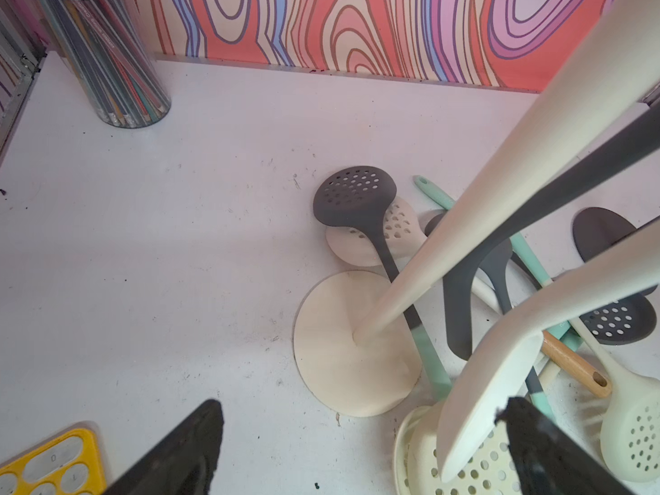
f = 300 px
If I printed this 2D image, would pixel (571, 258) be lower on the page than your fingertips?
no

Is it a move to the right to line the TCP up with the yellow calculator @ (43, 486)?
no

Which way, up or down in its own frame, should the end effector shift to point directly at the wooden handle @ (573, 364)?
down

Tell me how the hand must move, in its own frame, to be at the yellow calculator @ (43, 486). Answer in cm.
left by 22.8 centimeters, then down by 15.3 centimeters, then forward by 5.8 centimeters

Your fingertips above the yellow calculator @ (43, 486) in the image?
yes

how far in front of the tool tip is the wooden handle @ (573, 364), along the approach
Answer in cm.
~16.4 centimeters

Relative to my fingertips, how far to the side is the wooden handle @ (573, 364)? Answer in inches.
right by 8.5 inches

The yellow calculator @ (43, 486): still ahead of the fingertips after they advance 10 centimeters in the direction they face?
no

